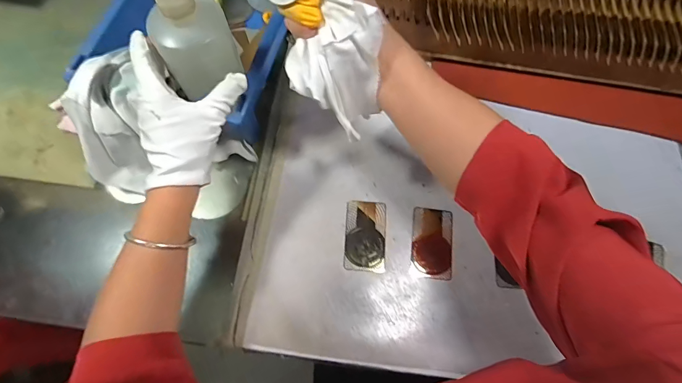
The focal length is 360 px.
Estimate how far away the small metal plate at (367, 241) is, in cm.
43.8
